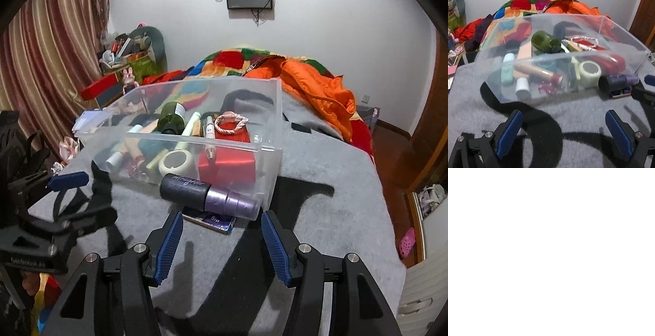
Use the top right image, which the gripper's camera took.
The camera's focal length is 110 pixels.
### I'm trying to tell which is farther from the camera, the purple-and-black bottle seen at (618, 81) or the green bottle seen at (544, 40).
The green bottle is further away.

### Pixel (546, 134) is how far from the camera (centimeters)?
It's about 12.8 cm away.

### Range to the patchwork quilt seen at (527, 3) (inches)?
Around 25.4 in.

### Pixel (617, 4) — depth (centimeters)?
It's roughly 139.7 cm from the lens.

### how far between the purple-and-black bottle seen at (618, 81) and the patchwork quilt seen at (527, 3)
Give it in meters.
They're about 0.810 m apart.

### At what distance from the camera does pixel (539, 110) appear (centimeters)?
It's 14.9 cm away.

